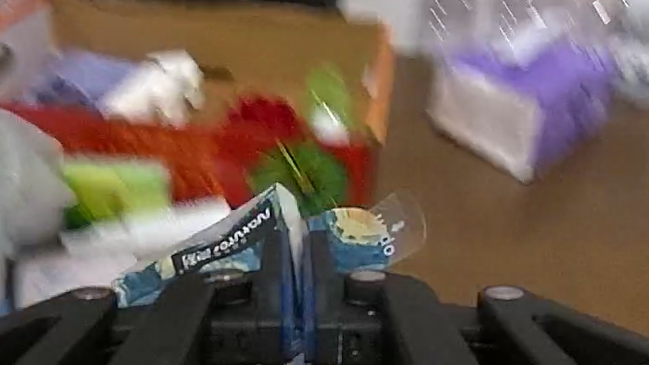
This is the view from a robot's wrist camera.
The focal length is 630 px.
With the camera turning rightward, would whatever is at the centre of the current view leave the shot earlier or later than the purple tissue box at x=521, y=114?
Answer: earlier
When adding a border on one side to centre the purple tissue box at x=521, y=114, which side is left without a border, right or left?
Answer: left
